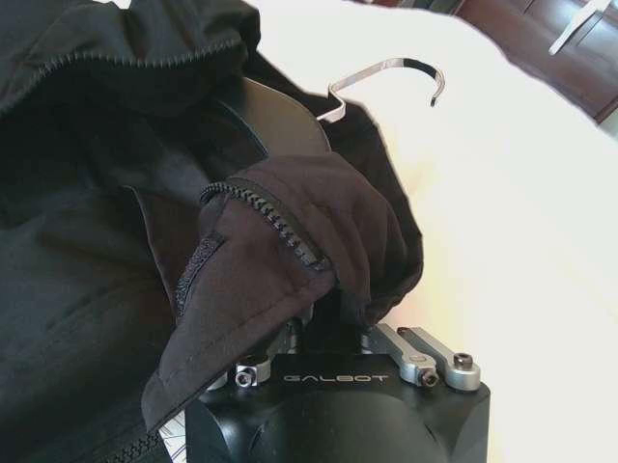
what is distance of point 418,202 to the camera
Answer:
about 40.3 centimetres
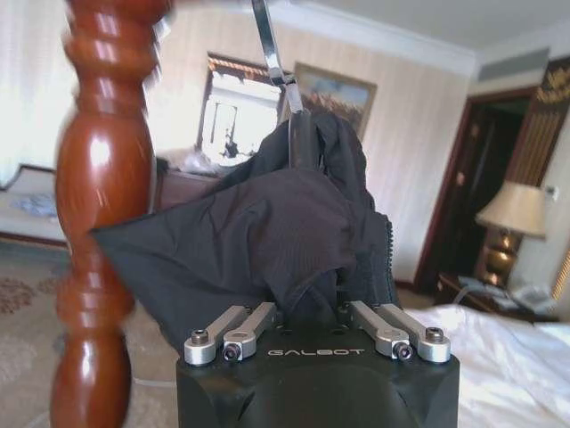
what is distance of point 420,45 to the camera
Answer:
about 336.3 centimetres
